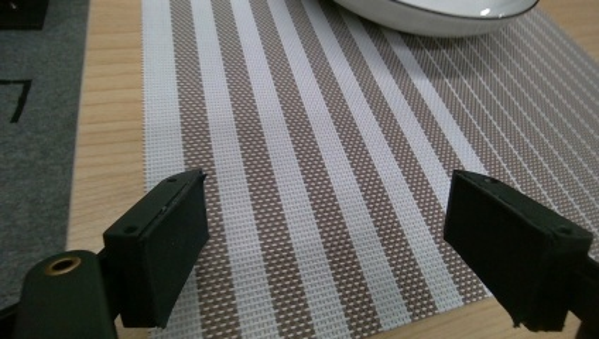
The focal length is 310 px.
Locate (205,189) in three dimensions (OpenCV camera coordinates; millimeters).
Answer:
(-36, 8, 117)

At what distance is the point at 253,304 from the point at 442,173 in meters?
0.101

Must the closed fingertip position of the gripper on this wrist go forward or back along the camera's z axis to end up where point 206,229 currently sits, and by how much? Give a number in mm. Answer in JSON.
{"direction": "back", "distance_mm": 17}

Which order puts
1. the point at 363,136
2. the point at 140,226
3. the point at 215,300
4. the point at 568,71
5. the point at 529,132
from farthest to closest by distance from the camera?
1. the point at 568,71
2. the point at 529,132
3. the point at 363,136
4. the point at 215,300
5. the point at 140,226

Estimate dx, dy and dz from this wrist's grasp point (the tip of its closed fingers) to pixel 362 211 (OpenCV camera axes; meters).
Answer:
(0.016, 0.009, 0.010)

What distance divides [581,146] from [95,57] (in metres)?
0.257

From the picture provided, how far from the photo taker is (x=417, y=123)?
0.509ft

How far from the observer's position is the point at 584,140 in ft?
0.565

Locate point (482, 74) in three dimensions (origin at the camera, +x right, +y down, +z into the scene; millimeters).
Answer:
(113, -59, 188)

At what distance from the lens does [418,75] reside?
17.6 cm

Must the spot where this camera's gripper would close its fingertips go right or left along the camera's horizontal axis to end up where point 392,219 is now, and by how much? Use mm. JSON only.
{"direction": "right", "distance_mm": 28}

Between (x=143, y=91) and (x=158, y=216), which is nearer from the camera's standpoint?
(x=158, y=216)

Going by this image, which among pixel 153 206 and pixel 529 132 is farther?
pixel 529 132

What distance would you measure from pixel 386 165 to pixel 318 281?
0.199 feet

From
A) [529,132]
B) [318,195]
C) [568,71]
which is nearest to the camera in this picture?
[318,195]

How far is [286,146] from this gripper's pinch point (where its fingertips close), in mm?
31

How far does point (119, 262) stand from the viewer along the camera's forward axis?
0.200 ft

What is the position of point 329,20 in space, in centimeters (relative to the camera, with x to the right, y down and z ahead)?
(1.9, -9.2, 18.9)

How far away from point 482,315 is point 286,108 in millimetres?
115

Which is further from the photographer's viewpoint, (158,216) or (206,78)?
(206,78)

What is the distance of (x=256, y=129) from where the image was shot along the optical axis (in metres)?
0.136

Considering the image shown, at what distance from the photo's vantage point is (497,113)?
0.561 ft

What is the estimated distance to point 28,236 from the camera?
712mm

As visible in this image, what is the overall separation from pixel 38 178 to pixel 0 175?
90 mm

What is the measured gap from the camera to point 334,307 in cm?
10.2

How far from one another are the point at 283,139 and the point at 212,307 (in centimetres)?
7.2

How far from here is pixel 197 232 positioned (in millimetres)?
83
